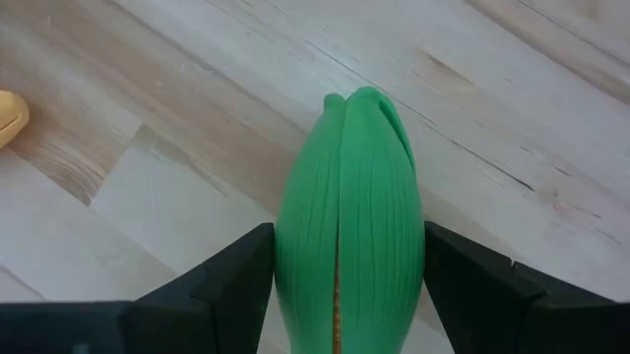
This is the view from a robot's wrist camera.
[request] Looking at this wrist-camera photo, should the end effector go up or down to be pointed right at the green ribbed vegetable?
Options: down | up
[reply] up
